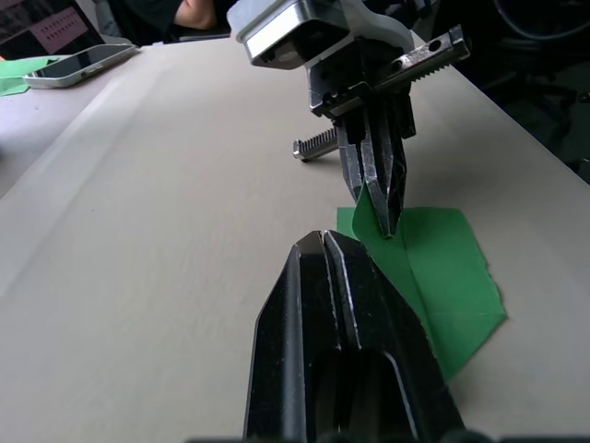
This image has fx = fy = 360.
1. between point <268, 333> and point <392, 229> which is further from camera
a: point <268, 333> b: point <392, 229>
b: point <392, 229>
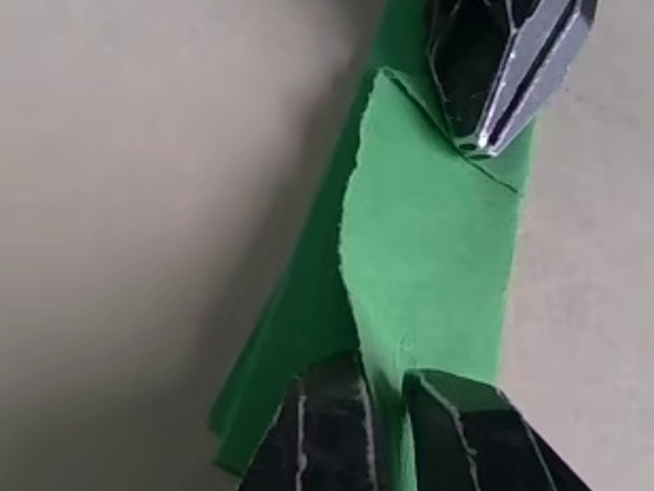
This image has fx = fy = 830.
2. between point <534, 81> and point <456, 403> which is further from camera
a: point <456, 403> b: point <534, 81>
b: point <534, 81>
